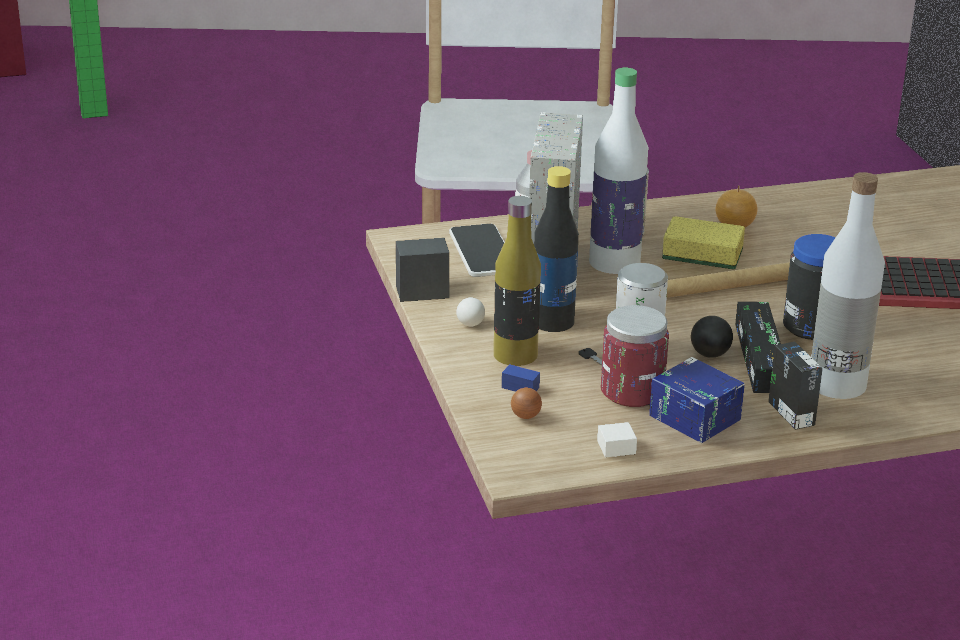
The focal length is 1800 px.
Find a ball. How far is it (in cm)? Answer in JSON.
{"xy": [711, 336], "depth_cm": 239.4}
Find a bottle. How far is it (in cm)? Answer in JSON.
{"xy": [557, 255], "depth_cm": 242.0}
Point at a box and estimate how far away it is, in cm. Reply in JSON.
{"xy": [757, 342], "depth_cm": 239.2}
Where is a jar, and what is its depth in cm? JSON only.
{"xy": [633, 354], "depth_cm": 227.4}
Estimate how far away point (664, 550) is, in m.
3.393
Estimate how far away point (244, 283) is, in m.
4.260
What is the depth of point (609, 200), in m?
2.572
